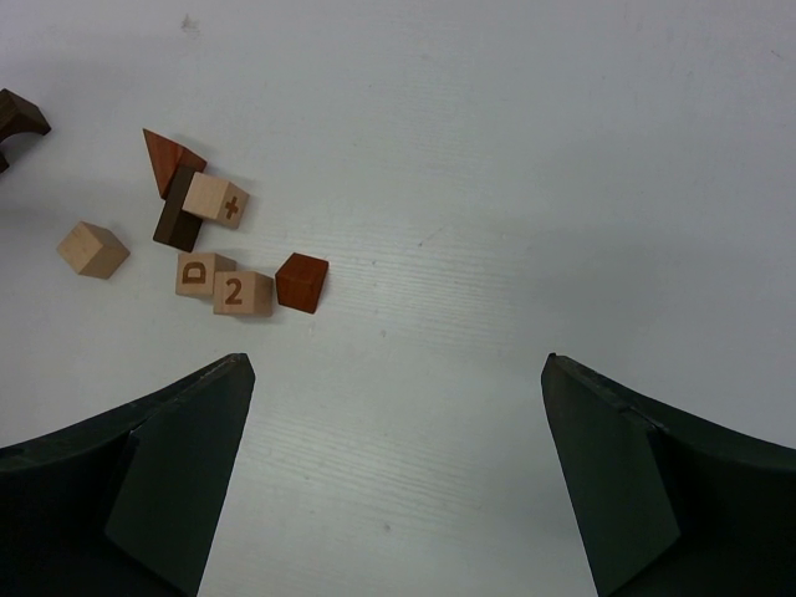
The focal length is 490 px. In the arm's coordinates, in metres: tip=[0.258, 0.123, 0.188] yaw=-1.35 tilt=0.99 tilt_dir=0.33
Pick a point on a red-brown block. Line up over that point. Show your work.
Red-brown block: at (302, 274)
Where the gripper would land: (444, 361)
Offset right in the image ≈ -0.096 m
Offset up in the image ≈ 0.061 m
Image right, in the arm's axes = (cos(yaw), sin(yaw)) = (cos(-1.35), sin(-1.35)) = (0.219, -0.976)
Image up, in the arm's axes = (-sin(yaw), cos(yaw)) = (0.976, 0.219)
Move = offset right × image right + offset up × image up = -0.096 × (0.219, -0.976) + 0.061 × (0.976, 0.219) = (0.039, 0.107) m
Target = tip + move = (0.258, 0.123) + (0.039, 0.107) = (0.297, 0.230) m
Distance to move = √(0.039² + 0.107²) = 0.114 m
Lined up before the move (within 0.02 m)? 0.114 ≥ 0.02, so no
